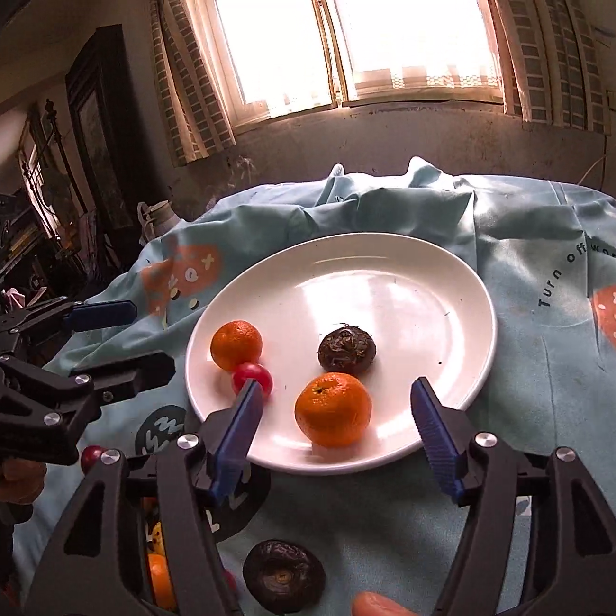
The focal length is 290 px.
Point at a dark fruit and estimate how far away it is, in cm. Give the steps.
Pixel: (348, 349)
Edges: (320, 344), (374, 356)
Span in the image = sqrt((374 - 320)^2 + (356 - 344)^2) = 55 px
Real span ≈ 4.2 cm
Distance = focal length * real span / span in the image = 290 * 4.2 / 55 = 22.1 cm
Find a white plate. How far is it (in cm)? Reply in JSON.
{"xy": [425, 309], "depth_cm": 24.7}
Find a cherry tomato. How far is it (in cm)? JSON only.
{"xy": [246, 371], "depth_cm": 20.0}
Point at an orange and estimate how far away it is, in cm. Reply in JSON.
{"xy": [333, 409], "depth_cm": 15.4}
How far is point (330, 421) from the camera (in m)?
0.15
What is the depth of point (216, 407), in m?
0.19
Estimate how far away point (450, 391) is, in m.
0.17
